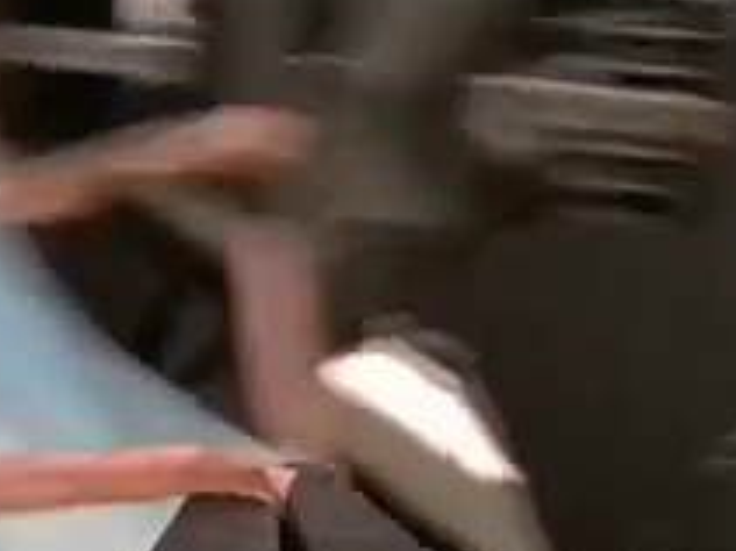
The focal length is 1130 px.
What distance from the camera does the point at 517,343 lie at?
2429mm

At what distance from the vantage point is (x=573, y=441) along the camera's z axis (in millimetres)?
2425

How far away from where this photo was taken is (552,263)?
242.1 centimetres

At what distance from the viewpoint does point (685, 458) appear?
240.2 centimetres

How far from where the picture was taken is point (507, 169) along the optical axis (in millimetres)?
271

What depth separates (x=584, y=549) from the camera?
2429mm

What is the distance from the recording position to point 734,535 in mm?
2390

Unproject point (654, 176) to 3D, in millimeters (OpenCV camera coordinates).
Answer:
(65, -23, 279)

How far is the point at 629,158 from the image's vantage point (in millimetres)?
277

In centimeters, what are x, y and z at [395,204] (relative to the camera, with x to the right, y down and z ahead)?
(0.5, -1.6, 25.6)

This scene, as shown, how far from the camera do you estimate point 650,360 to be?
2401 mm
